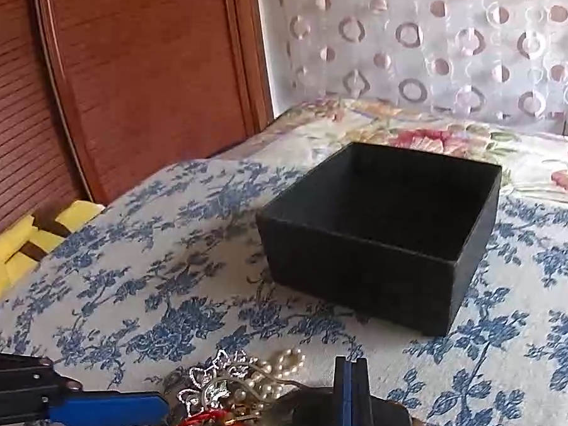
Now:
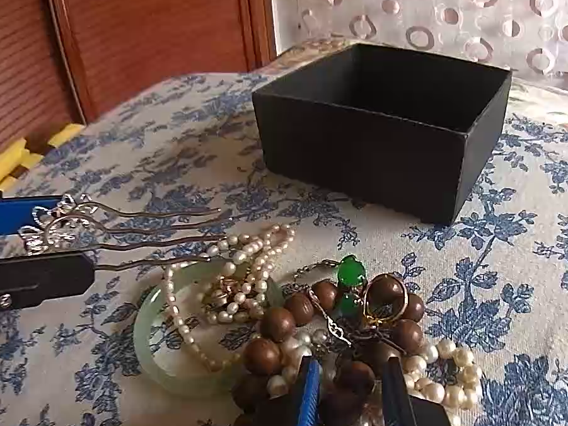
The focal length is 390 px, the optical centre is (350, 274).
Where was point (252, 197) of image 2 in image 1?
[263, 312]
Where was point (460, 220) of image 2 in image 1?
[457, 329]
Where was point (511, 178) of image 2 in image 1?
[505, 276]
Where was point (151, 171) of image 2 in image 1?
[163, 277]
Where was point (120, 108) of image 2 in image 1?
[125, 197]
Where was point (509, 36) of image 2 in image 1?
[500, 82]
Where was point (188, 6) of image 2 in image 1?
[184, 74]
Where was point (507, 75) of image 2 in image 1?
[498, 173]
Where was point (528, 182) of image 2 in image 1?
[521, 278]
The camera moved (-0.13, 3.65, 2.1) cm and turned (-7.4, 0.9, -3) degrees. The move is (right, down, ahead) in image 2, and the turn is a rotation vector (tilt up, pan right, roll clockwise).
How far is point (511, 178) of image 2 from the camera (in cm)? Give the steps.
In image 1: (505, 276)
Lens distortion: too large to triangulate
Depth by eye ≈ 23.5 cm
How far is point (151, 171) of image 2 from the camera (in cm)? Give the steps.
In image 1: (163, 277)
Lens distortion: too large to triangulate
Depth by eye ≈ 26.2 cm
